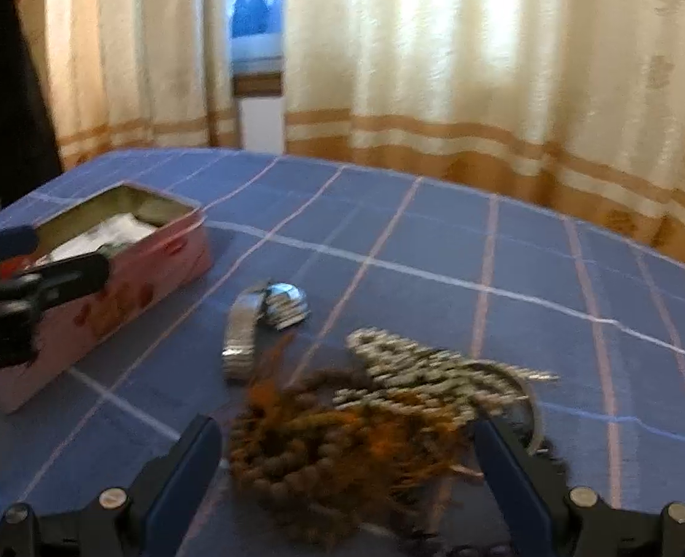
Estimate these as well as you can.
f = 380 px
what's the real distance the spot at pixel (523, 315) to the spot at pixel (615, 395)
Answer: About 0.086 m apart.
So how far away from us is the spot at pixel (196, 125) in this picture?
Answer: I'd say 0.808 m.
closest to cam between the spot at pixel (113, 471) and the spot at pixel (455, 224)?
Answer: The spot at pixel (113, 471), it seems.
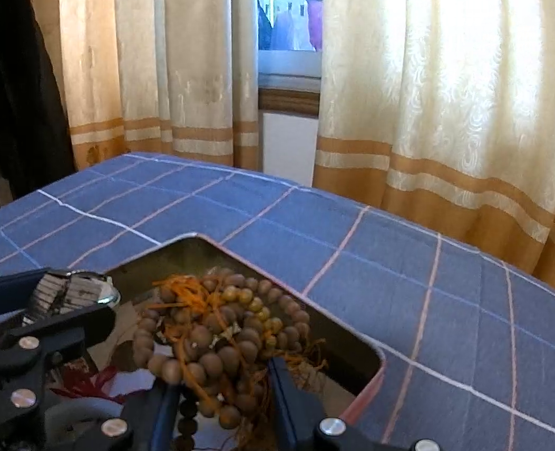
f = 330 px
what's the real distance the spot at pixel (333, 422) to the spot at pixel (157, 366)
Answer: About 0.056 m apart.
So how far away from us is the spot at pixel (402, 295) in this picture?
Answer: I'd say 0.243 m.
closest to cam between the spot at pixel (368, 131) and the spot at pixel (157, 366)?
Answer: The spot at pixel (157, 366), it seems.
